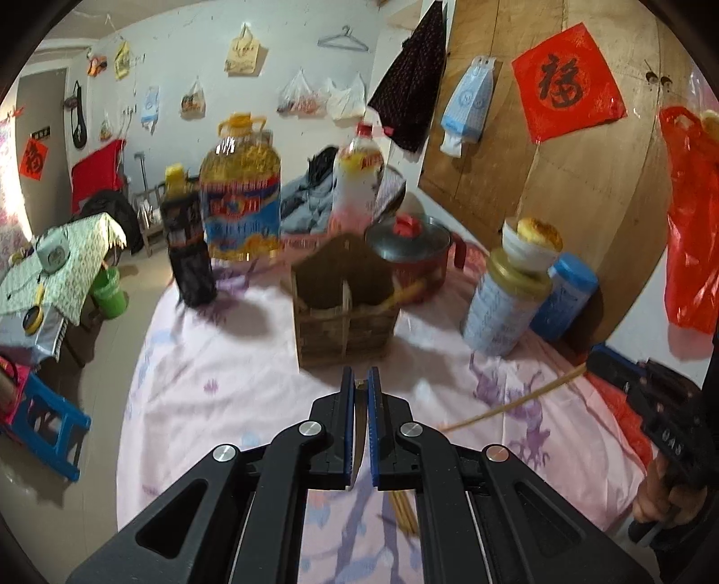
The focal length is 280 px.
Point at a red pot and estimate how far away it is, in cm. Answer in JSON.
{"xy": [415, 242], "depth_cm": 48.3}
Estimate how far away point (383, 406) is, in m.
0.09
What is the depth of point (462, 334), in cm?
52.5
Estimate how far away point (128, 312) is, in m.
1.33
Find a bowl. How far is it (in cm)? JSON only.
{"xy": [528, 256], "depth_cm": 37.1}
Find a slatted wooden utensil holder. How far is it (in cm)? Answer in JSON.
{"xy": [340, 285], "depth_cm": 39.2}
